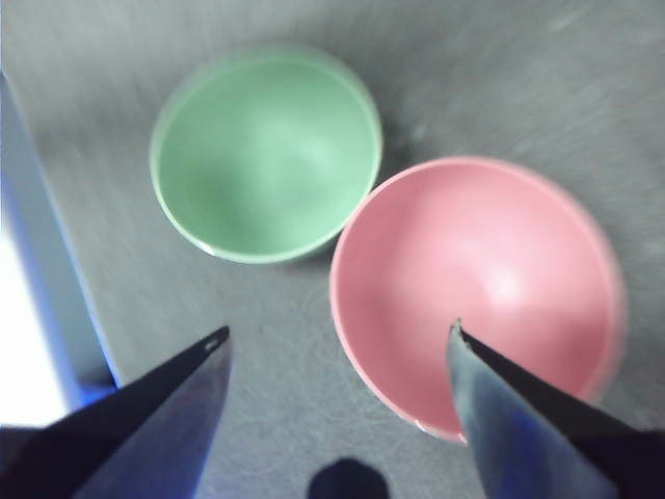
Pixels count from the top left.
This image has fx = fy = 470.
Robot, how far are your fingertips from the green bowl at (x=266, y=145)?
0.26 m
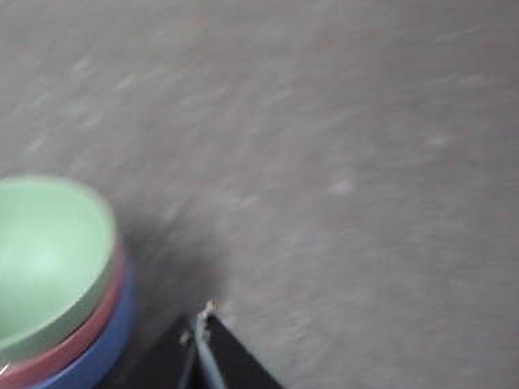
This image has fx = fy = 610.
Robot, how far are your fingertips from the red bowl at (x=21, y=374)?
0.24 m
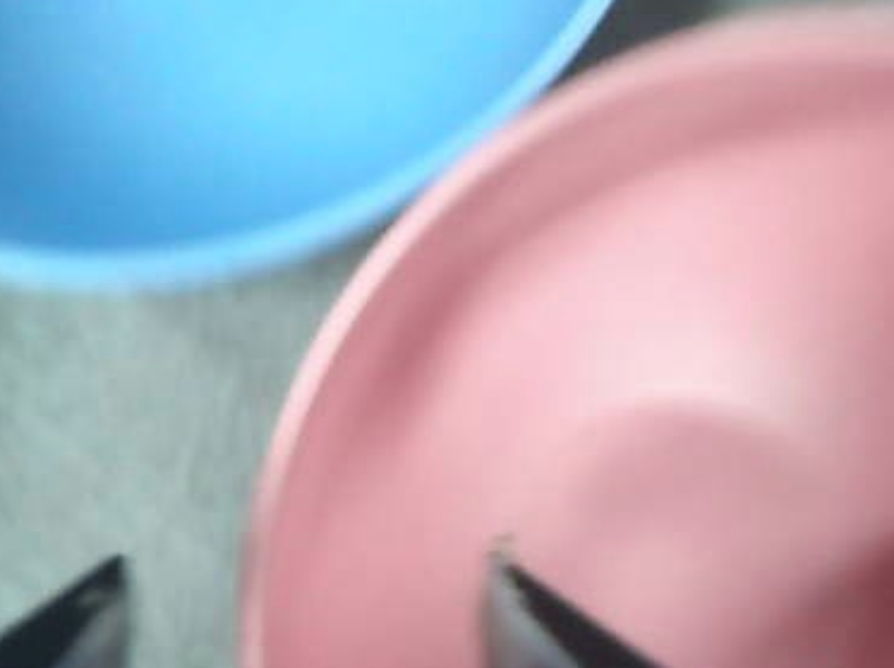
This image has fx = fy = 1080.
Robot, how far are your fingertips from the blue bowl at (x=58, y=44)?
0.12 m
